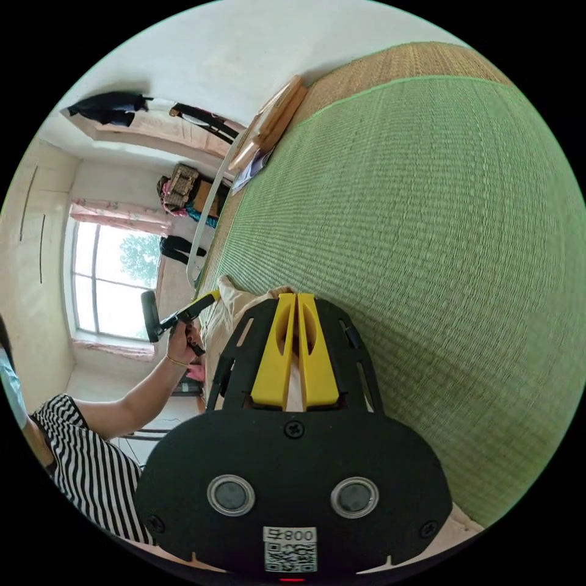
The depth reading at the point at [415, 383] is 4.6in.
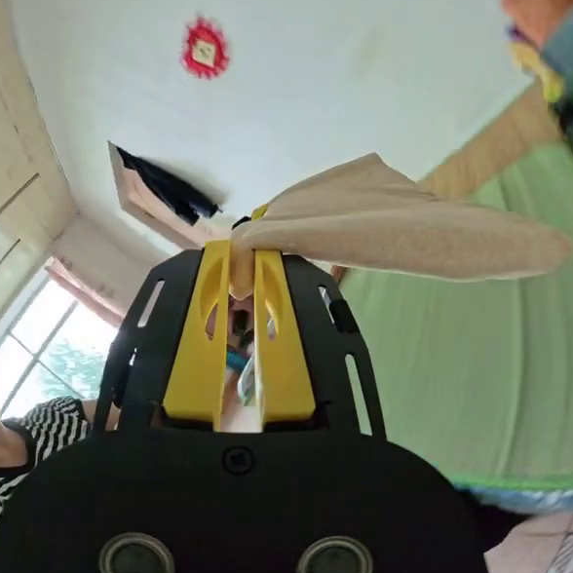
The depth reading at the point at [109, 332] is 155.5in.
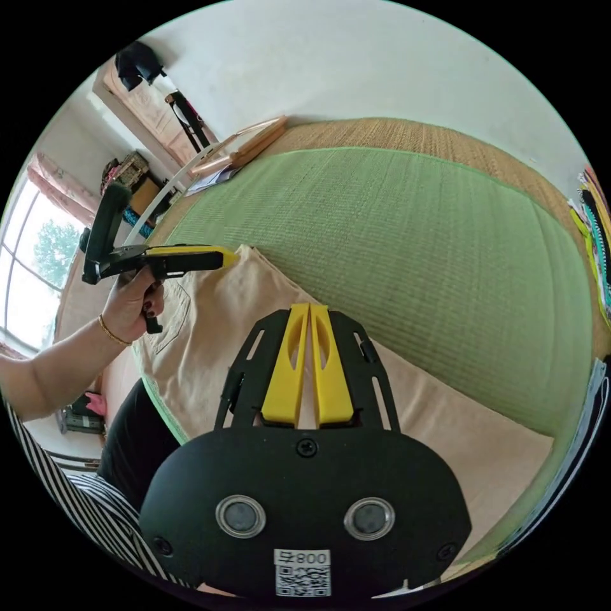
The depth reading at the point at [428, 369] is 8.2in.
